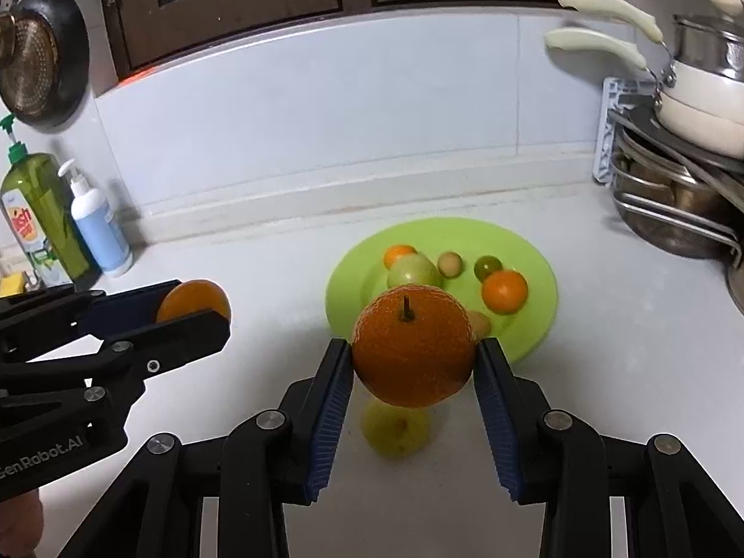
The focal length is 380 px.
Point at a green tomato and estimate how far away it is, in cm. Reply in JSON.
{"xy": [413, 267], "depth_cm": 34.2}
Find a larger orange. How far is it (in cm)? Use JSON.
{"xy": [413, 337], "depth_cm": 10.6}
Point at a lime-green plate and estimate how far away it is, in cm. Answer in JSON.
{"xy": [358, 279], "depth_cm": 38.2}
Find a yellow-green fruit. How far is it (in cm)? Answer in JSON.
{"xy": [395, 432], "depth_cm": 22.0}
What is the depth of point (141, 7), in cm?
36.1
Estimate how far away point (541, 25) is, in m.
0.41
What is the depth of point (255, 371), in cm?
31.2
